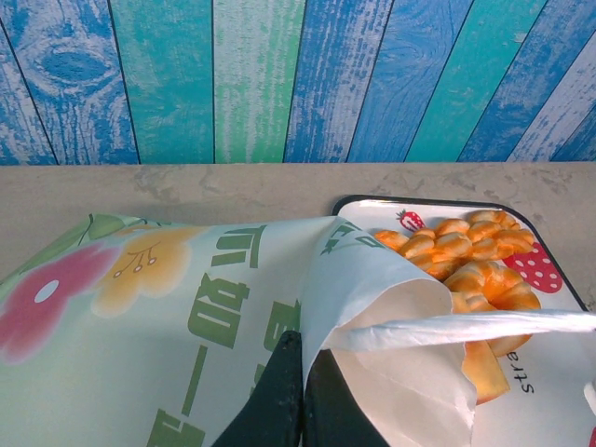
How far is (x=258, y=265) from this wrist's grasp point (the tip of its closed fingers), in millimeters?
60

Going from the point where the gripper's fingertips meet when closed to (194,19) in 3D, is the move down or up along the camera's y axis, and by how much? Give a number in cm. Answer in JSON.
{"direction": "up", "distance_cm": 23.9}

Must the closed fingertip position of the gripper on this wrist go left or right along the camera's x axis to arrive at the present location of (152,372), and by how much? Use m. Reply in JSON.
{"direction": "left", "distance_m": 0.058}

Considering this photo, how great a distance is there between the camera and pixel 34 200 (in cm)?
38.7

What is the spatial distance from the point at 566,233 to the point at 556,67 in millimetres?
225

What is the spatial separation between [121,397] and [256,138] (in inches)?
15.10

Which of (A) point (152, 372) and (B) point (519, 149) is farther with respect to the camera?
(B) point (519, 149)

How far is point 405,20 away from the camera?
0.404m

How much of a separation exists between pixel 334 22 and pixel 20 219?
0.390 metres

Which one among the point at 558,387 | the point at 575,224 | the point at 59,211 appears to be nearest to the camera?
the point at 558,387

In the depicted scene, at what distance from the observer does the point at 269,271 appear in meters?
0.146

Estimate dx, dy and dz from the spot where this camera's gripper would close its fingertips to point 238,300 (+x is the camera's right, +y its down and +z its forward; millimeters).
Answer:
(-25, -3, 50)

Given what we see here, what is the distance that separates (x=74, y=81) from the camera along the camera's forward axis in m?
0.382

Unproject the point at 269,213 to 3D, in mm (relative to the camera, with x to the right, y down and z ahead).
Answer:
(-35, -12, 428)

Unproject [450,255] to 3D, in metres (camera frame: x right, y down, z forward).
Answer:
(0.163, 0.034, 0.391)

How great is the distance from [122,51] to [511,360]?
496 mm

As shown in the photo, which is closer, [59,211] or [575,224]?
[59,211]

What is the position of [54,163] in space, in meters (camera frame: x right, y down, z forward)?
(-0.303, -0.075, 0.445)

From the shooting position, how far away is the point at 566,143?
0.603 metres

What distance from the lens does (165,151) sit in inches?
18.30

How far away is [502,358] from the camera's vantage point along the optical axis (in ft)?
1.137

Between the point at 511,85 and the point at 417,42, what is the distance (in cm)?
17.0

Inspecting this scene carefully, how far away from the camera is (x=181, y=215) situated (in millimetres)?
406

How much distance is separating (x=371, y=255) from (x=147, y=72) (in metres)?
0.382

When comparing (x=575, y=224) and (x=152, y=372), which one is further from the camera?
(x=575, y=224)

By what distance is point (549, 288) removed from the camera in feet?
1.344

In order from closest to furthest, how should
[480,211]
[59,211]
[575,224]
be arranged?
[59,211] < [480,211] < [575,224]
